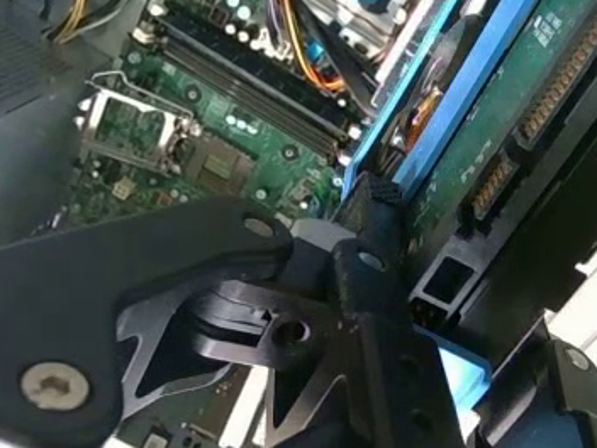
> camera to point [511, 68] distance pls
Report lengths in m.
That's 0.123 m.
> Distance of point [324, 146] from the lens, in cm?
The depth is 46.1 cm.
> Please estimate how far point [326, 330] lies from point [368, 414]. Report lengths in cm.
I'd say 3.3 cm.
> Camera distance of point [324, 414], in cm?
9.2 cm or so.
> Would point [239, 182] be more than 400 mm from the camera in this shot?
Yep
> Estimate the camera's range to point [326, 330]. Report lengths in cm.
10.9 cm.
